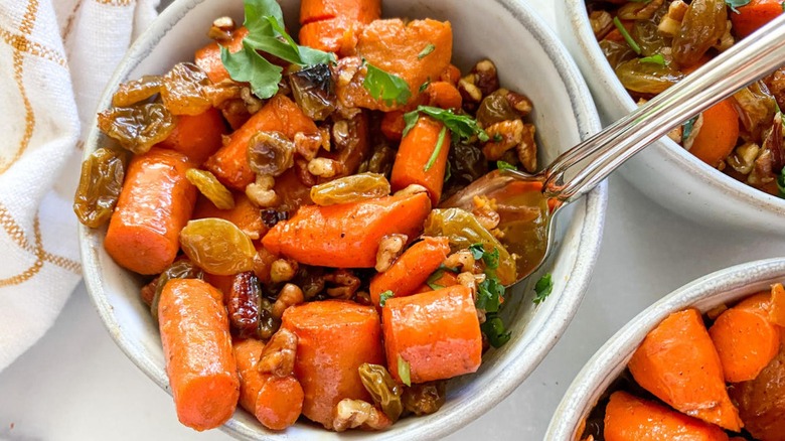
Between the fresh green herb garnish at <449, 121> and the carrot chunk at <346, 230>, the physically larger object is the carrot chunk.
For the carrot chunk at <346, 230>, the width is 1.7 centimetres.
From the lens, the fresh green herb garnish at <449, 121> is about 31.9 centimetres away.
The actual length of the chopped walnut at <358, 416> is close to 1.5 centimetres.
